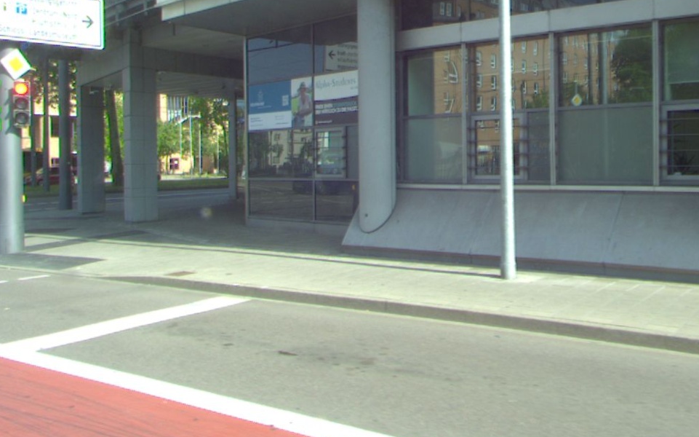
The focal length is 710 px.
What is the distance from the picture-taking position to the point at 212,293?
9.55 meters

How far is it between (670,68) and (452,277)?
408 centimetres

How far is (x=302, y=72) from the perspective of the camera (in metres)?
15.2

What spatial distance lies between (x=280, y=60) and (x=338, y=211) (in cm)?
361

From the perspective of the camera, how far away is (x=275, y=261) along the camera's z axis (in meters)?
11.2

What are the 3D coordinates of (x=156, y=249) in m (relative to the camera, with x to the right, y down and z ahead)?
(-3.48, 0.52, 13.52)

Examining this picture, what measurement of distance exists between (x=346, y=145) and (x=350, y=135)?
0.67 feet

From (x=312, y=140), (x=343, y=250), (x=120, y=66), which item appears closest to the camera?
(x=343, y=250)

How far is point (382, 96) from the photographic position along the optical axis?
37.4 ft

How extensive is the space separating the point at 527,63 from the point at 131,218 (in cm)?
1212

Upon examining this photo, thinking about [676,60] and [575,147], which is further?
[575,147]

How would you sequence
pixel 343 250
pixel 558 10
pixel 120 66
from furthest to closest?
pixel 120 66
pixel 343 250
pixel 558 10

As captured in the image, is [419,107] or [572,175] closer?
[572,175]

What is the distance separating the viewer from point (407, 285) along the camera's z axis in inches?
349

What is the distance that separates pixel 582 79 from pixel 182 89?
48.9 ft

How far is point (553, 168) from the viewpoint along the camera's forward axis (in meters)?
10.1

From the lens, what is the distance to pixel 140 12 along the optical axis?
17639 mm

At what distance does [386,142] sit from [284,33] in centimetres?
525

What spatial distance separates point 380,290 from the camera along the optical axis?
27.9ft

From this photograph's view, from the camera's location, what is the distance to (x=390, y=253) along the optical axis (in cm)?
1117

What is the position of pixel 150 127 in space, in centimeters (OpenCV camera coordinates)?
(-515, -230, 1928)

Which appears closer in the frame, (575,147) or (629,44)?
(575,147)

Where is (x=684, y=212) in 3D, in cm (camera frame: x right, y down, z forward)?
(426, -6, 871)
